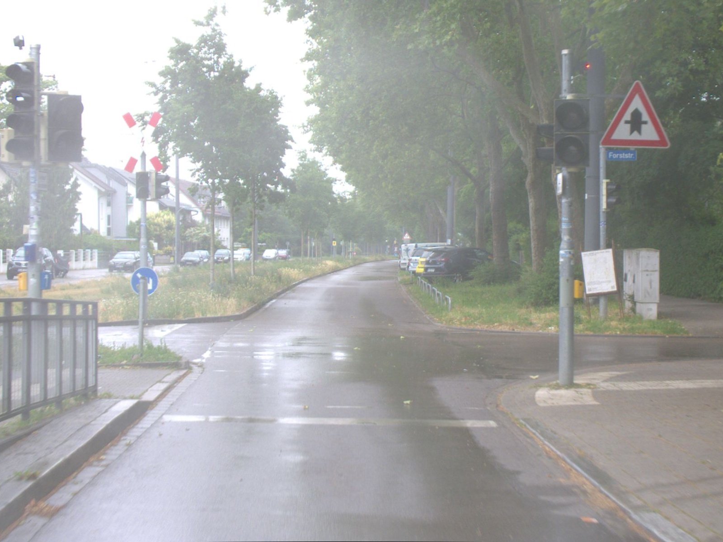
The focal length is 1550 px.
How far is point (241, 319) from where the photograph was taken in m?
31.8

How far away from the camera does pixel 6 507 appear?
26.7 ft

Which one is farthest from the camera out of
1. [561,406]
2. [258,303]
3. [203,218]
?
[258,303]

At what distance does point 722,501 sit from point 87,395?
659 cm

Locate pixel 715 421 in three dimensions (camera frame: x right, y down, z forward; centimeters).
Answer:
(304, 129, 1338)

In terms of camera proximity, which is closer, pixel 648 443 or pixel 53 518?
pixel 53 518

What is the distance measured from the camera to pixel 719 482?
10.1 m

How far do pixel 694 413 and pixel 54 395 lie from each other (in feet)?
18.7

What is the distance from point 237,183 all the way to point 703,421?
25.3 meters

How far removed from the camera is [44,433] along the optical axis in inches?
445

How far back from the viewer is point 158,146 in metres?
31.7

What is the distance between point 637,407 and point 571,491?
4.67m

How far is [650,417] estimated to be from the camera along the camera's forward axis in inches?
544

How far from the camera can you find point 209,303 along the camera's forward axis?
32.0 m

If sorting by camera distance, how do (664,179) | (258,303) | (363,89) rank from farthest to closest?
(363,89)
(664,179)
(258,303)

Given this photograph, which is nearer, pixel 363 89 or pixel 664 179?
pixel 664 179

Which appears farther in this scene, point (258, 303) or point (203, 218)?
point (258, 303)

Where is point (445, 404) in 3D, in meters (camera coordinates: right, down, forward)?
(0.82, 1.30, 15.20)

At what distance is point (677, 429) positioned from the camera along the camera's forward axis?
12.8 m

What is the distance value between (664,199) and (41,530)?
3487 centimetres

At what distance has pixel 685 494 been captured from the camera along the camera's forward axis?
32.0ft

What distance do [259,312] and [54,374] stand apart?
22031mm

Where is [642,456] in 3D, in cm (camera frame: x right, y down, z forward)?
(205, 135, 1136)
